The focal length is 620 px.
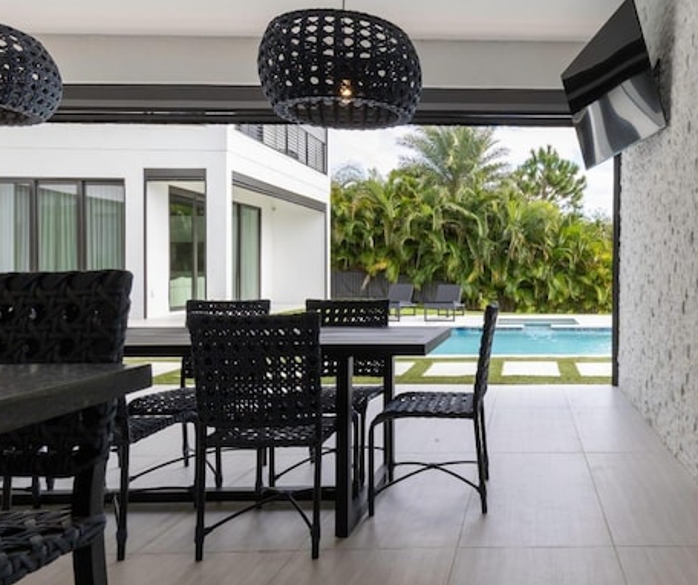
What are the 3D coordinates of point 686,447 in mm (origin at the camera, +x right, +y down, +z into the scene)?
(1746, 802, 3168)

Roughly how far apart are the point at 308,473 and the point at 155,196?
7530 millimetres

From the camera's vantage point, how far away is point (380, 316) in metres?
3.60

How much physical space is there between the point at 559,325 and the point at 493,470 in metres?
8.78

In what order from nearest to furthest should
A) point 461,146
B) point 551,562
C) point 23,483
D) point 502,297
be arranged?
1. point 551,562
2. point 23,483
3. point 502,297
4. point 461,146

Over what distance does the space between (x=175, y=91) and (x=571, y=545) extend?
4.60m

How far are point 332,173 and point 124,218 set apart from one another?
10.4 m

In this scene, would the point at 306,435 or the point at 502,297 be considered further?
the point at 502,297

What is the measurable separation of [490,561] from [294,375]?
95cm

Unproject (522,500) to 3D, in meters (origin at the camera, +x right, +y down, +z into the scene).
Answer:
(0.78, 0.93, 2.79)

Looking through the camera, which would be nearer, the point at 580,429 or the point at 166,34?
the point at 580,429

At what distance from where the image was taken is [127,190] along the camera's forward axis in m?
9.51

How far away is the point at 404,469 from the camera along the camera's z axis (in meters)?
3.30

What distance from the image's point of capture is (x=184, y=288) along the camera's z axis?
33.8 ft

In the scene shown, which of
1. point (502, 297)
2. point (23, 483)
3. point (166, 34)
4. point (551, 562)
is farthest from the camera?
point (502, 297)

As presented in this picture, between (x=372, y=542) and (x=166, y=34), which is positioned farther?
(x=166, y=34)

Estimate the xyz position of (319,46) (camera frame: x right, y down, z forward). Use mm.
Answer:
(-123, -1014, 2506)

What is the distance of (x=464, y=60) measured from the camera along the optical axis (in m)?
5.12

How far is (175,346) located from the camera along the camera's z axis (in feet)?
8.21

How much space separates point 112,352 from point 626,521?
7.15 feet

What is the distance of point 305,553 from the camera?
7.66 ft

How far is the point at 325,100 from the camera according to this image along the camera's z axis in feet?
8.66

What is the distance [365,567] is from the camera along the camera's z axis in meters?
2.21
